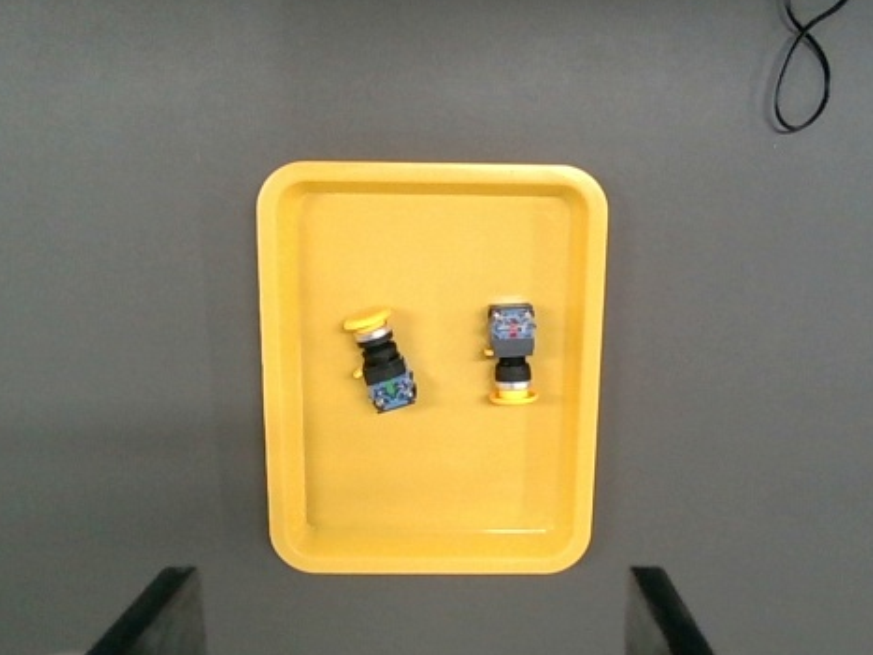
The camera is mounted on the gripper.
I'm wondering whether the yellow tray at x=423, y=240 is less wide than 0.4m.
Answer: yes
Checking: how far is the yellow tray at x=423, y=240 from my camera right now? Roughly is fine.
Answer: 58cm
